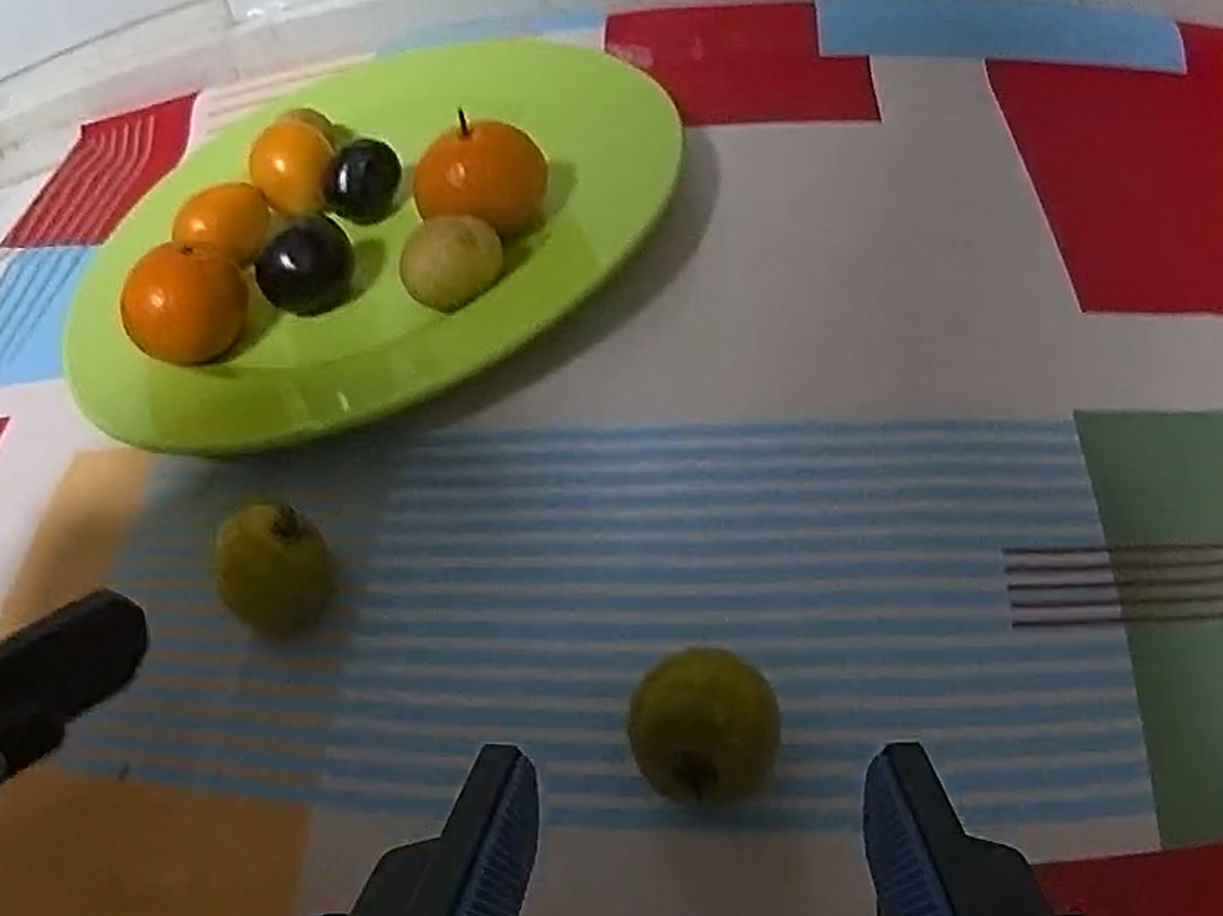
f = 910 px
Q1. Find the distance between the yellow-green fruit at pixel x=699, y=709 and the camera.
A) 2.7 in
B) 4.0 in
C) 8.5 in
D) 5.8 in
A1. D

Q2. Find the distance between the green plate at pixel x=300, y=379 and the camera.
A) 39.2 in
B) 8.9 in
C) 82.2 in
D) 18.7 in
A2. B

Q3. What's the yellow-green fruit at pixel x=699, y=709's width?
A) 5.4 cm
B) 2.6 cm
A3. B

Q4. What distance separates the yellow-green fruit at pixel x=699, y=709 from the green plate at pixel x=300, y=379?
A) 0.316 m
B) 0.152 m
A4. B

